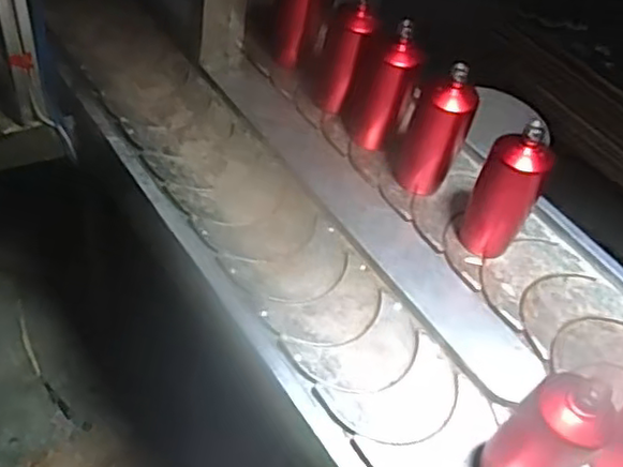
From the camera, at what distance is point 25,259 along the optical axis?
4.967 ft

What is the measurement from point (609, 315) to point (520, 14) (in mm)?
1417

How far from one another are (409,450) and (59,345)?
3.229ft

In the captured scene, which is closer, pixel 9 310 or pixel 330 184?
pixel 330 184

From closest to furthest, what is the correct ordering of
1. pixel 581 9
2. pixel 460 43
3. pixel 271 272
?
pixel 271 272 < pixel 581 9 < pixel 460 43

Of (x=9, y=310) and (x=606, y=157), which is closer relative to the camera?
(x=9, y=310)

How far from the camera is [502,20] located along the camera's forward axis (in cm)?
217.8

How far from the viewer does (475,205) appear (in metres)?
0.962

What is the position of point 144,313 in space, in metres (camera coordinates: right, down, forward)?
(-0.371, 0.177, 1.495)

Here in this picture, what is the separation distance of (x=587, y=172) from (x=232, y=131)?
138.6 centimetres

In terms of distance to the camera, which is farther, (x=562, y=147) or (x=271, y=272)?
(x=562, y=147)

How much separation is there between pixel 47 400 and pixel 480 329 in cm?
97.8

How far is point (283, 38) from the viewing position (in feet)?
3.828

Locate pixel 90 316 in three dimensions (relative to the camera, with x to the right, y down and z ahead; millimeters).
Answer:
(-500, 188, 1520)

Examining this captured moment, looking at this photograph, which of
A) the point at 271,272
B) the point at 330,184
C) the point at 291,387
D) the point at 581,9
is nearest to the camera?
the point at 291,387

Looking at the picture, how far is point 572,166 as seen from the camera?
7.005 ft

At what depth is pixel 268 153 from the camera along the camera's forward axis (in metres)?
1.072

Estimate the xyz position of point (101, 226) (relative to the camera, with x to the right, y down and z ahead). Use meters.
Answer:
(-0.458, -0.015, 1.472)

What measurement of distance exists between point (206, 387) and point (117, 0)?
783mm

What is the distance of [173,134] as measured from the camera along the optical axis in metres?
1.065

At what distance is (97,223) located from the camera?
146.9cm

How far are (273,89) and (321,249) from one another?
0.349m

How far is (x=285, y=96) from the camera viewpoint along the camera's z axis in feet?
3.826
